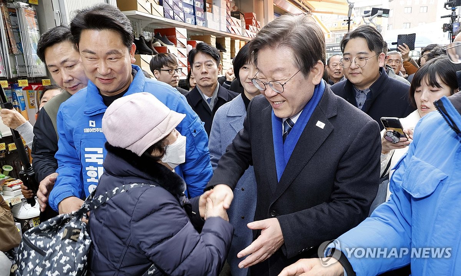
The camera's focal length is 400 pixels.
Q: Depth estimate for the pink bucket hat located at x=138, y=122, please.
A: 119 cm
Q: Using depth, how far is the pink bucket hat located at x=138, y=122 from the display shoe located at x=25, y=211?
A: 146 cm
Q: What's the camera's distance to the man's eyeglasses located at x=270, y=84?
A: 126 cm
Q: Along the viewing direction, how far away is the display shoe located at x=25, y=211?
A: 226 cm
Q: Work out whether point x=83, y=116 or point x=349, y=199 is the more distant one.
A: Point x=83, y=116
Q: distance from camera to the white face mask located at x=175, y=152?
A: 130 cm
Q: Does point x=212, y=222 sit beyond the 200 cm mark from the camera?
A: No
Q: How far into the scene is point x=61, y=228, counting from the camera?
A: 118 cm
